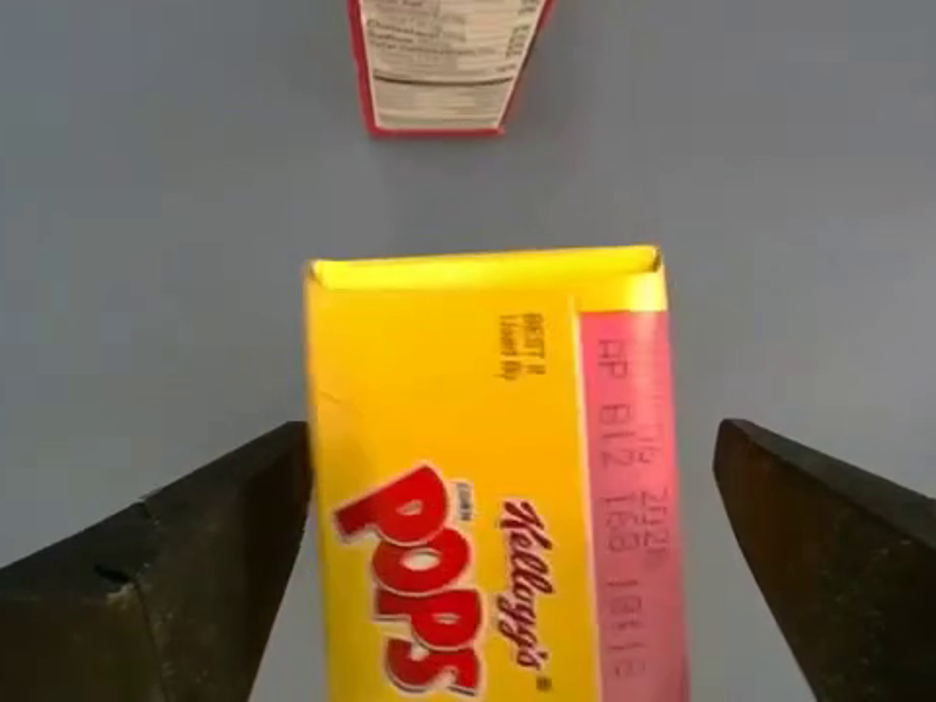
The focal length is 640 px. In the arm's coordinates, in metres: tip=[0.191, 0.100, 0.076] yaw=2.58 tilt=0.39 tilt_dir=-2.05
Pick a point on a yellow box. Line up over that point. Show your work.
Yellow box: pixel (484, 486)
Where the gripper would land: (527, 460)
Offset right in the picture ≈ -0.007 m
Offset up in the picture ≈ 0.002 m
Picture right, in the arm's axes = (cos(yaw), sin(yaw)) = (cos(2.58), sin(2.58)) = (-0.846, 0.533)
Picture up, in the arm's axes = (-sin(yaw), cos(yaw)) = (-0.533, -0.846)
Move = offset right · picture right + offset up · picture up = -0.007 · (-0.846, 0.533) + 0.002 · (-0.533, -0.846) = (0.005, -0.005) m
Target = tip + move = (0.191, 0.100) + (0.005, -0.005) = (0.196, 0.095) m
Length of the move = √(0.005² + (-0.005)²) = 0.007 m
Lined up already (within 0.02 m)? 0.007 < 0.02, so yes
